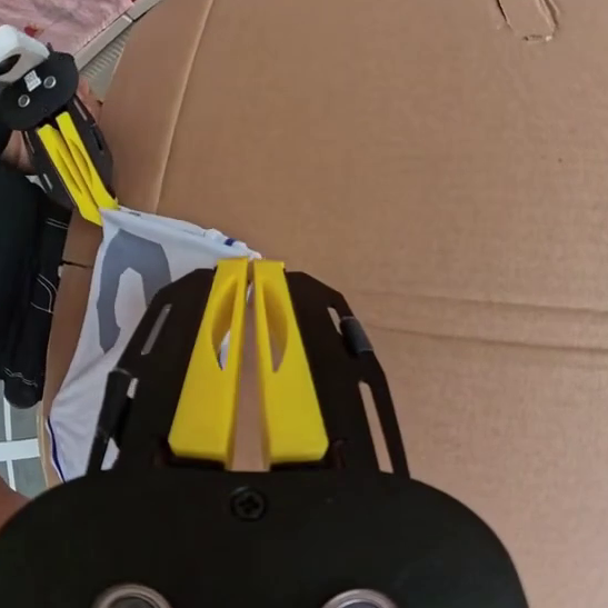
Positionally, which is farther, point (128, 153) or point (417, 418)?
point (128, 153)

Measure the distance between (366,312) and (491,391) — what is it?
0.398ft

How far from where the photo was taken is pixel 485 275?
8.96 inches

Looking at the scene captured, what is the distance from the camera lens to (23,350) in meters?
0.512

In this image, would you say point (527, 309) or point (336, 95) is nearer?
point (527, 309)

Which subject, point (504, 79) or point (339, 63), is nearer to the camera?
point (504, 79)

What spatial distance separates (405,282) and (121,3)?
5.064 ft

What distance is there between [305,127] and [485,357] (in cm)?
27.5

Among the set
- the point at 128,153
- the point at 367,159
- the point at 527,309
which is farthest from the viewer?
the point at 128,153

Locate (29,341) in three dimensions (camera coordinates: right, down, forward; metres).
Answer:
(-0.598, 0.106, 0.515)

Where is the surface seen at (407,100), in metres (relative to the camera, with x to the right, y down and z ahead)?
(0.107, -0.188, 0.252)

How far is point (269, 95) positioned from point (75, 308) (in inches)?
19.62

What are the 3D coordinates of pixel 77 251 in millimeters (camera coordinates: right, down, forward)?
(-442, -93, 498)

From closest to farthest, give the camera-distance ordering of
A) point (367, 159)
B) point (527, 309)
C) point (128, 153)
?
point (527, 309)
point (367, 159)
point (128, 153)

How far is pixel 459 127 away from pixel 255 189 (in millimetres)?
214

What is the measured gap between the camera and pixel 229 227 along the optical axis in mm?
329

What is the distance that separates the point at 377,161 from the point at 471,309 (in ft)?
0.497

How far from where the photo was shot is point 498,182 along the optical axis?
22.2 cm

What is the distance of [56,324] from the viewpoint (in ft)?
1.718

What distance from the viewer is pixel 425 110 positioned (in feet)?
0.808

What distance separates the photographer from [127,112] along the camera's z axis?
1.494 ft

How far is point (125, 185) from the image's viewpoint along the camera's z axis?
1.392ft

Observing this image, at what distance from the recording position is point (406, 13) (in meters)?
0.247
